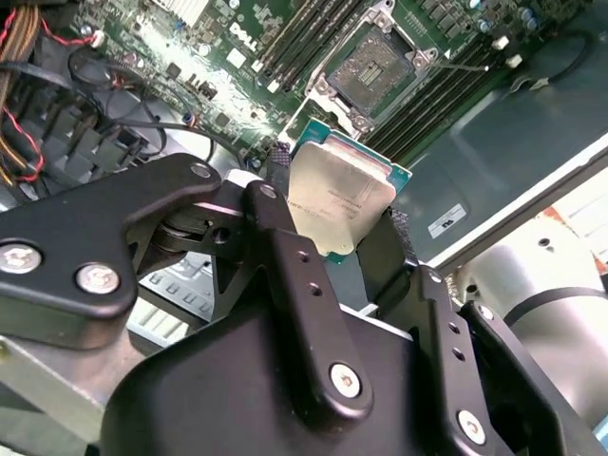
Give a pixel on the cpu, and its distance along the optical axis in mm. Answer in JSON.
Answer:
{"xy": [337, 195], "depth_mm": 146}

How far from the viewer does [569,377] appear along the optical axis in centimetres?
32.1

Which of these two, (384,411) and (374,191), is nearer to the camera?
(384,411)

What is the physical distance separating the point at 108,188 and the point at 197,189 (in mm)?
21

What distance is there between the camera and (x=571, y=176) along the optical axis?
0.22 meters

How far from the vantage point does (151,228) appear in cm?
8.8

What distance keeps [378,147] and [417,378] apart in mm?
304

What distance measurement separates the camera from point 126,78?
331 millimetres

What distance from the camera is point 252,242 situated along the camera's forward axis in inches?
3.75

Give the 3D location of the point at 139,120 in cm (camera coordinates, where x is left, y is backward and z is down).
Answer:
(15.0, -34.6, -9.8)

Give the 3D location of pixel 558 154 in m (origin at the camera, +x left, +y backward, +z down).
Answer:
(-0.160, -0.233, -0.045)

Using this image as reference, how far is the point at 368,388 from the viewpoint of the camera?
6.3cm

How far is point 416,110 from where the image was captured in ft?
1.12

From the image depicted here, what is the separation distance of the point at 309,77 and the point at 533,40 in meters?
0.19

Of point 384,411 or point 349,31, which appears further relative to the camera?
point 349,31

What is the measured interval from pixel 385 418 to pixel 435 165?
30.3cm

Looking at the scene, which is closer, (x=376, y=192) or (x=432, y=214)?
(x=376, y=192)

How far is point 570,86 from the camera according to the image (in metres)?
0.26
